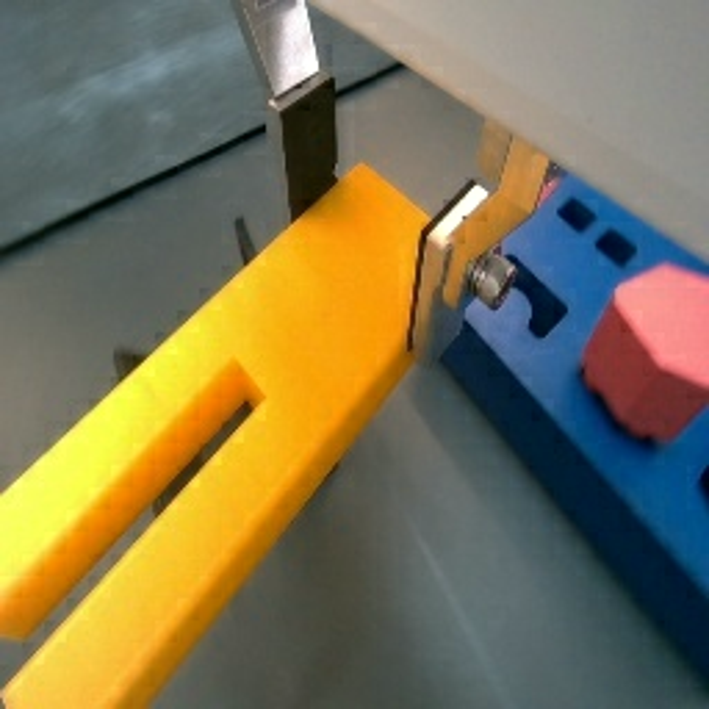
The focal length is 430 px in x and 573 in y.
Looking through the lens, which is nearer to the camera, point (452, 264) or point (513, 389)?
point (452, 264)

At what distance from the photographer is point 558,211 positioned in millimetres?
324

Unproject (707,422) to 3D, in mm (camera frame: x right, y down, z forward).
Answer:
(203, 29, 240)

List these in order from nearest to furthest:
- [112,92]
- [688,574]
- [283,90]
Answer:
[283,90]
[688,574]
[112,92]

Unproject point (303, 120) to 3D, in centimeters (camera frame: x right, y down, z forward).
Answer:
(-1.5, -6.0, 14.8)

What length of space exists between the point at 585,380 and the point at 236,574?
0.722 feet

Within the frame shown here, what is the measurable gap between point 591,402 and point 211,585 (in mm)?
223

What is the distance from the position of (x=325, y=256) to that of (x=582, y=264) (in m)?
0.220

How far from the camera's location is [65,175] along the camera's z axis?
15.32 inches

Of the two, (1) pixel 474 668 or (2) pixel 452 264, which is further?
(1) pixel 474 668

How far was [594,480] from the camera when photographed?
0.774 ft

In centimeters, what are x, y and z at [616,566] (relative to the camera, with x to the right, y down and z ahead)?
(15.6, 9.2, 24.7)

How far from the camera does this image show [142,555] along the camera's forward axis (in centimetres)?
11.3

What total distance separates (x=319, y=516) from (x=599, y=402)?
0.174 metres

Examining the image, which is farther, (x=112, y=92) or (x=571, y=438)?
(x=112, y=92)

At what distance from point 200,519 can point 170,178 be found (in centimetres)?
37.1

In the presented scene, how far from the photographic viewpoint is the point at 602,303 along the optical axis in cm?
27.9

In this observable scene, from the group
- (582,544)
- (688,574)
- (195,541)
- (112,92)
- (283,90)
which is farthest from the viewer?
(112,92)

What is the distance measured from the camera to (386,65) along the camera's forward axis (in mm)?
491

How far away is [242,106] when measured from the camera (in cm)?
43.7

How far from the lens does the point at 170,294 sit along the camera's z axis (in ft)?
1.174

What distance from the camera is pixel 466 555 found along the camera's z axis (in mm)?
260

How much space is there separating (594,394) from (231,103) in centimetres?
38.0
